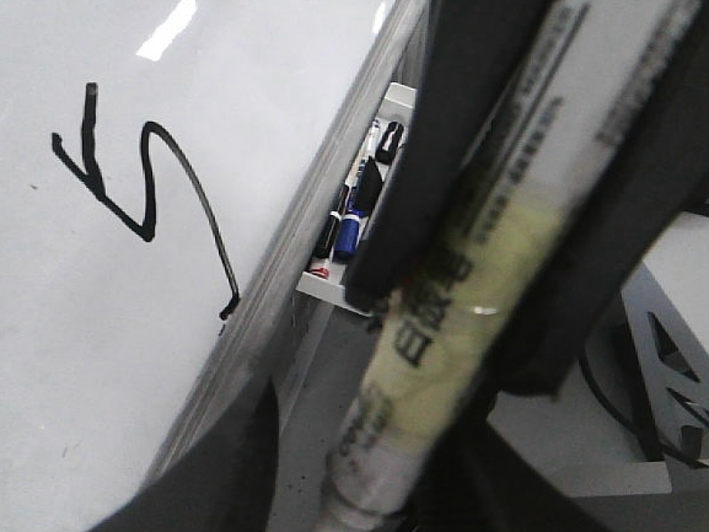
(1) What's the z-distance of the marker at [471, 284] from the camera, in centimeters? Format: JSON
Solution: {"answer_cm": 8.4}
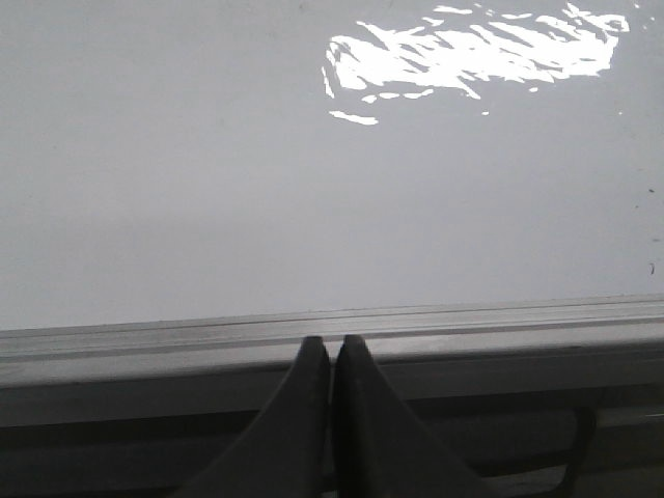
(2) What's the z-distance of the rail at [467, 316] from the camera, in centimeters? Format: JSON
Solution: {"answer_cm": 18.9}
